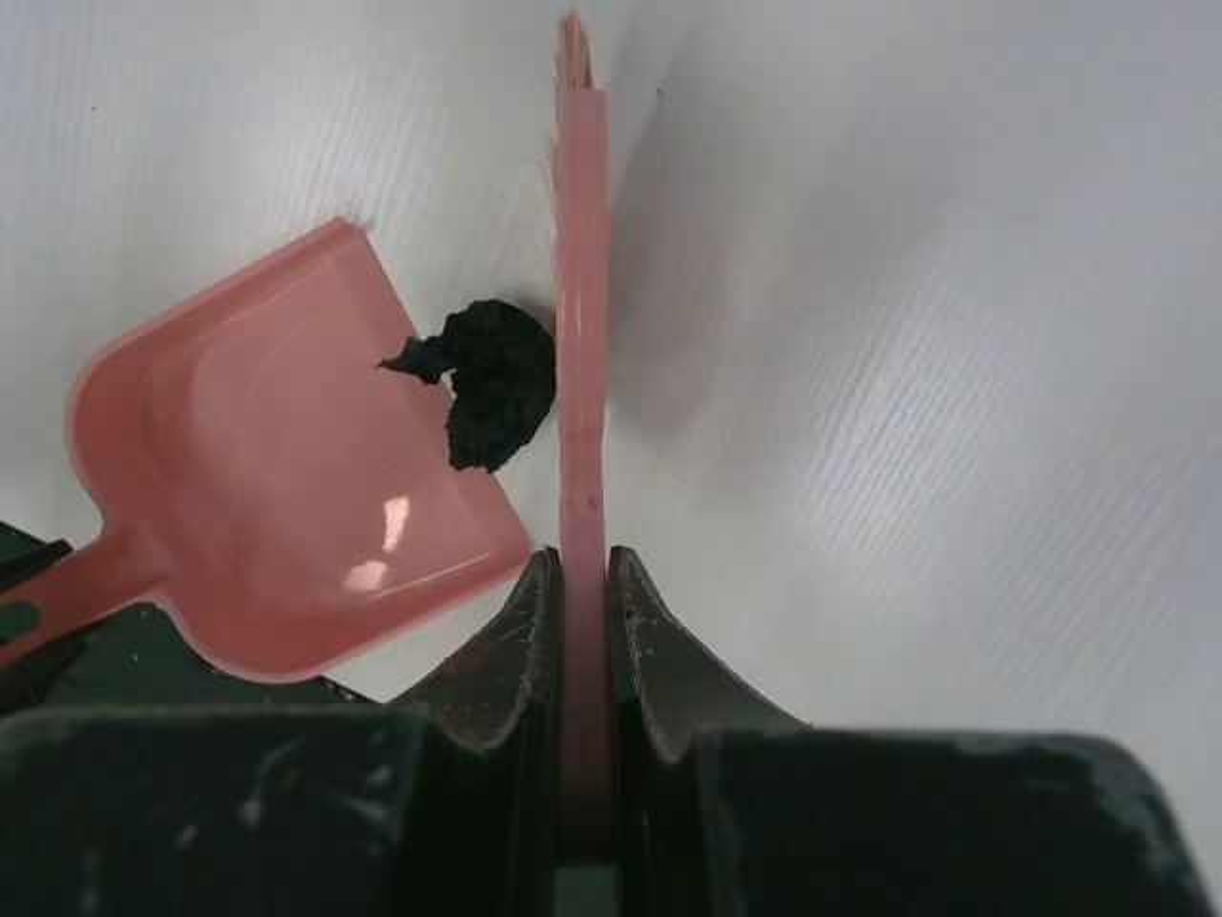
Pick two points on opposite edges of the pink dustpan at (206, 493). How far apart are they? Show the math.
Actual size ≈ 14.4 cm
Edges: (122, 338), (306, 677)
Size in pixels = √((306 - 122)² + (677 - 338)²) = 386 px
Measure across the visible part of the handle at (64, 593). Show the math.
Actual size ≈ 2.4 cm
Edges: (49, 567), (84, 626)
Size in pixels = √((84 - 49)² + (626 - 567)²) = 69 px
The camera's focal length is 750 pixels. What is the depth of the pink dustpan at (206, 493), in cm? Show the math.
Distance from the camera = focal length · actual size / size in pixels = 750 · 14.4 / 386 = 28.0 cm
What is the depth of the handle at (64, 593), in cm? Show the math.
Distance from the camera = focal length · actual size / size in pixels = 750 · 2.4 / 69 = 26.1 cm
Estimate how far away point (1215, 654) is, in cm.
26.0
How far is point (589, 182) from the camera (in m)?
0.139
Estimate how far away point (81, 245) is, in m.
0.290
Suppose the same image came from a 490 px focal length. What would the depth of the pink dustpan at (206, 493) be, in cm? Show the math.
Distance from the camera = focal length · actual size / size in pixels = 490 · 14.4 / 386 = 18.3 cm
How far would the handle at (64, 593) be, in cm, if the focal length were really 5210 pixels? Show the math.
Distance from the camera = focal length · actual size / size in pixels = 5210 · 2.4 / 69 = 181.2 cm
